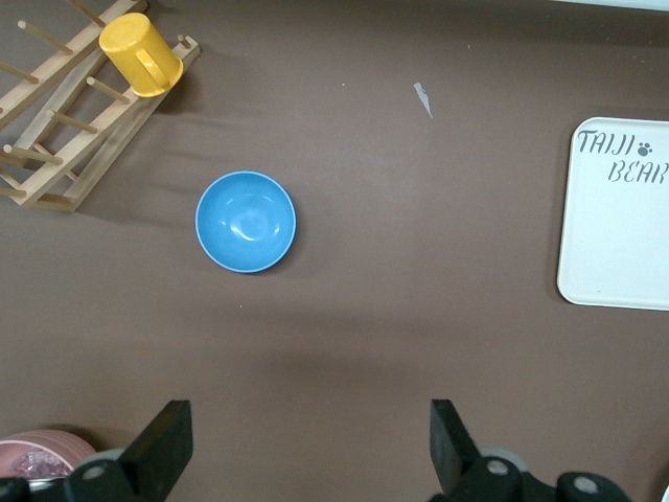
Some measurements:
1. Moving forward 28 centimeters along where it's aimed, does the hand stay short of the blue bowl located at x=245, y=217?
yes
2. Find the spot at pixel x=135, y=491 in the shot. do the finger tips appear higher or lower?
In the shot, the finger tips appear higher than the spot at pixel x=135, y=491.
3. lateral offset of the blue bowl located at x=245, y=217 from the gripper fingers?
Just about 12.2 centimeters left.
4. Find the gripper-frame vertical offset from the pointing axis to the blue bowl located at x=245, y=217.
Move the gripper 8.0 centimeters up.
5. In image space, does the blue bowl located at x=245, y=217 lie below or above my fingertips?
The blue bowl located at x=245, y=217 appears above the fingertips in the photo.
